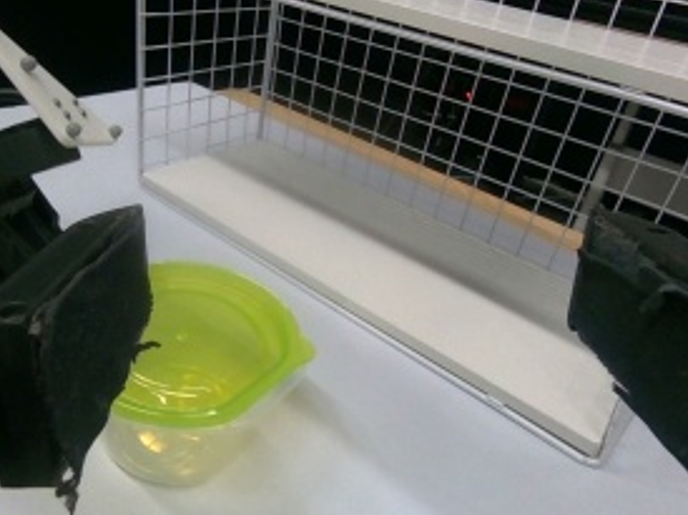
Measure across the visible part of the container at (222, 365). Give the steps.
Actual size ≈ 9.8 cm
Opposite edges: (183, 482), (241, 277)
Apparent size = √((241 - 183)² + (482 - 277)²) = 213 px
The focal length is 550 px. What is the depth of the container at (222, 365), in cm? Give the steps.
Distance = focal length × actual size / apparent size = 550 × 9.8 / 213 = 25.3 cm
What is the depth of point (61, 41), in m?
0.758
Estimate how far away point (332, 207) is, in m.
0.473
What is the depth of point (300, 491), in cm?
25.3
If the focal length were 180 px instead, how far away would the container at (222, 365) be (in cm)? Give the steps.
Distance = focal length × actual size / apparent size = 180 × 9.8 / 213 = 8.3 cm
